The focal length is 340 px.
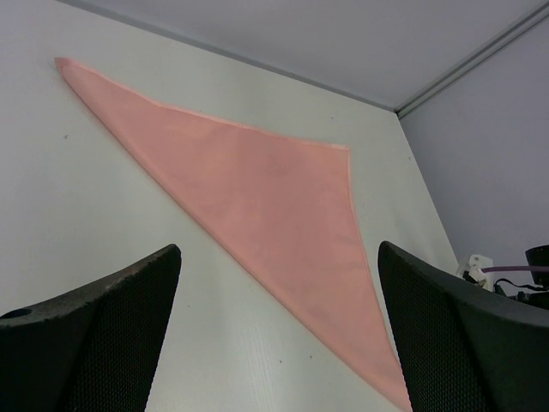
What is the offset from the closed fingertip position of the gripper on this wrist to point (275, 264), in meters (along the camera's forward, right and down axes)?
(0.313, -0.003, 0.060)

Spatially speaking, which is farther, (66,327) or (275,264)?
(275,264)

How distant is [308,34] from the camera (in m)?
0.616

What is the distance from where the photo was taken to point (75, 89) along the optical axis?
391mm

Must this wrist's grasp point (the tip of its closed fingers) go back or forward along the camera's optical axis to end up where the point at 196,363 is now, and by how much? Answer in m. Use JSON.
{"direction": "forward", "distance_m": 0.202}

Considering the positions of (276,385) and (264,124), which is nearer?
(276,385)

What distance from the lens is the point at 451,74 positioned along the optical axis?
83.4 centimetres

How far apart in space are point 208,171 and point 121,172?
4.44 inches

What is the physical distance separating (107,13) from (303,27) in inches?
12.47

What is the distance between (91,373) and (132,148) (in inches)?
14.54

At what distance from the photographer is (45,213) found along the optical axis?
0.325 m

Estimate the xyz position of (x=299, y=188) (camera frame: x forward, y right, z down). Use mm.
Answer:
(554, 34, -31)

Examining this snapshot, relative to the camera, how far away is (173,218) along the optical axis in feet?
1.323

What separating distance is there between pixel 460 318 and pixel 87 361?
89 millimetres

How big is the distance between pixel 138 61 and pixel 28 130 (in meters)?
0.183

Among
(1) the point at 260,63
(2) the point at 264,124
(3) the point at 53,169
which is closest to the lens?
(3) the point at 53,169

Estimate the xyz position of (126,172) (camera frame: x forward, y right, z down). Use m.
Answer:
(0.391, -0.178, -0.041)

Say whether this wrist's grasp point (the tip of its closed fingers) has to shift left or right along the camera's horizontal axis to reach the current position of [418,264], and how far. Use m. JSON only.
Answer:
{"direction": "right", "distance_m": 0.050}

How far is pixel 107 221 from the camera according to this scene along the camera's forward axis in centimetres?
35.6

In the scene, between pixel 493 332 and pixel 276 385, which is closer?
pixel 493 332

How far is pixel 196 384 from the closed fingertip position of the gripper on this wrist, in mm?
267

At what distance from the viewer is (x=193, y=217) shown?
16.48 inches

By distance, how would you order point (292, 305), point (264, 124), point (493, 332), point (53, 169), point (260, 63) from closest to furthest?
point (493, 332) < point (53, 169) < point (292, 305) < point (264, 124) < point (260, 63)

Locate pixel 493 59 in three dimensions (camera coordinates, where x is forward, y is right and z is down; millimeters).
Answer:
(778, 501, -345)

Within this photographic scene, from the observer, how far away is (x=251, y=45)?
1.993ft

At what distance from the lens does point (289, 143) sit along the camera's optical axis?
0.585 m

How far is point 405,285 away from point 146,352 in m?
0.091
